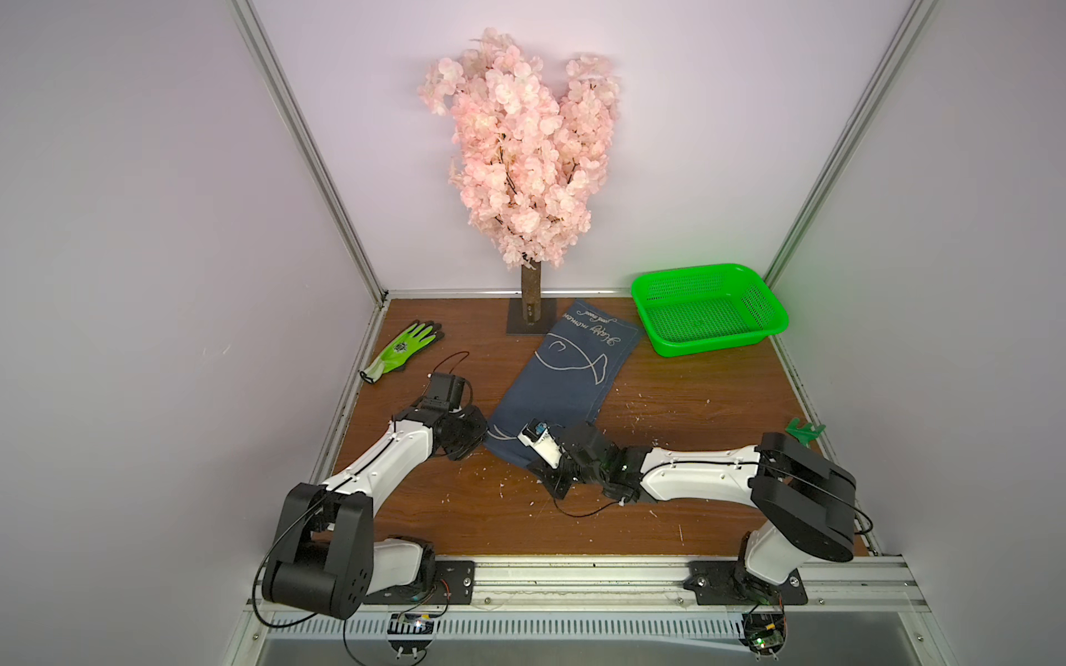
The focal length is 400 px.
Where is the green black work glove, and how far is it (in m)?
(422, 333), 1.115 m
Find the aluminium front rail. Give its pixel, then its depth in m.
(648, 585), 0.760 m
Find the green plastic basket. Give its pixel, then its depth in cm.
(704, 309), 119.0 cm
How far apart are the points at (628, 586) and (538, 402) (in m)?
0.42
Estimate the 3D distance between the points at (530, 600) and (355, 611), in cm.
40.2
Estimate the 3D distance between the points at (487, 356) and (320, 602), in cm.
71.7
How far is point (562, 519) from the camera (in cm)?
82.2
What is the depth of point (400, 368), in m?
1.06
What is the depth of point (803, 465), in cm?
46.8
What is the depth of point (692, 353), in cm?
107.4
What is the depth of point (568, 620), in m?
0.72
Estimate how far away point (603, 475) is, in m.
0.64
